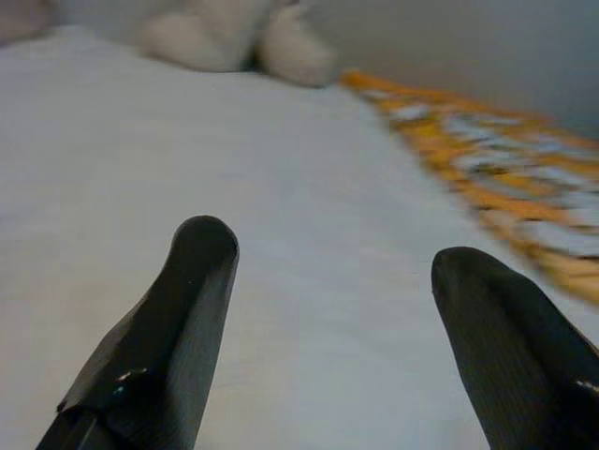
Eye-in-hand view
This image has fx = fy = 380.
The spot at (540, 256) — depth?
=> 42.8 centimetres
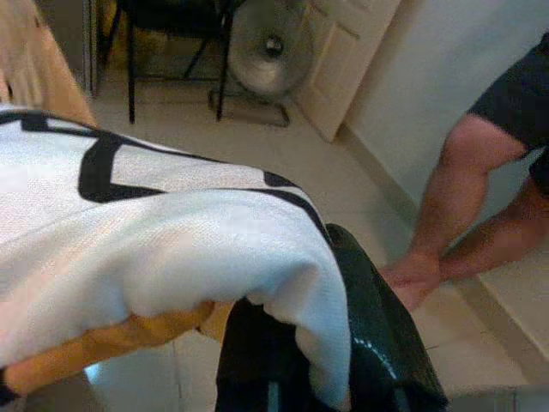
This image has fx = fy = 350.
The spot at (123, 212) — depth?
=> 6.9 centimetres
